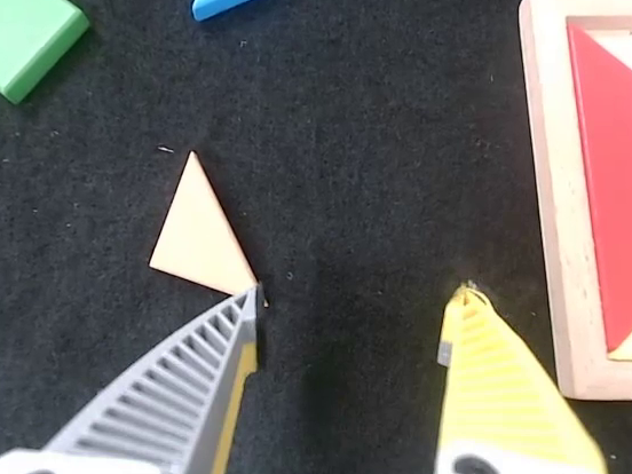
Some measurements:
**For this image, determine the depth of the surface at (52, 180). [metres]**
0.152

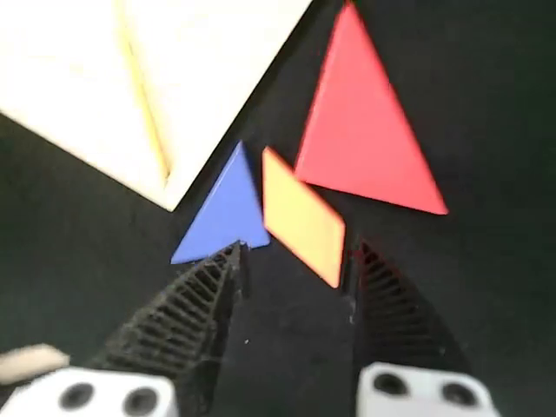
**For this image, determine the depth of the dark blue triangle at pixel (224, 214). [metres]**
0.173

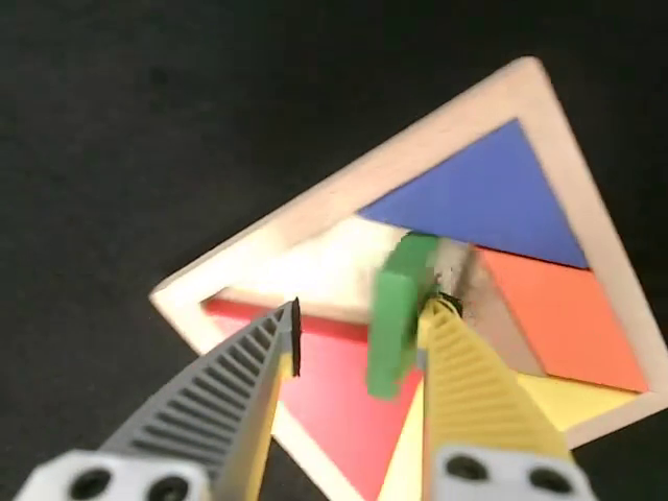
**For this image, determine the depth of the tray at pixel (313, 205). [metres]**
0.123

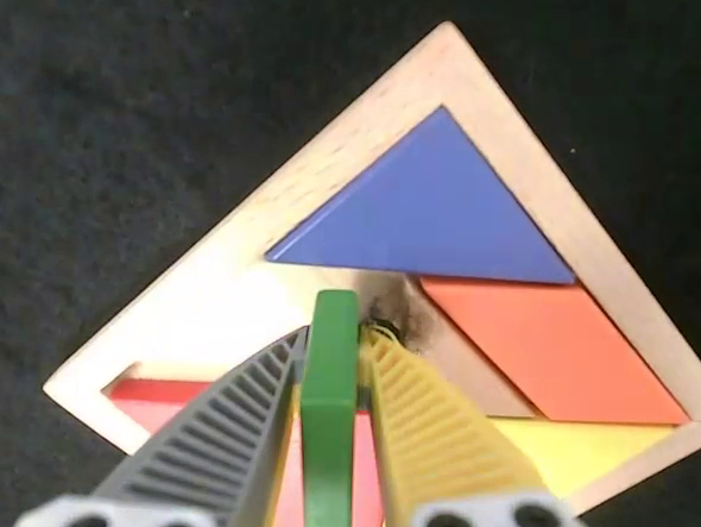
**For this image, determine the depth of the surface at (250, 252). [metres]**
0.111

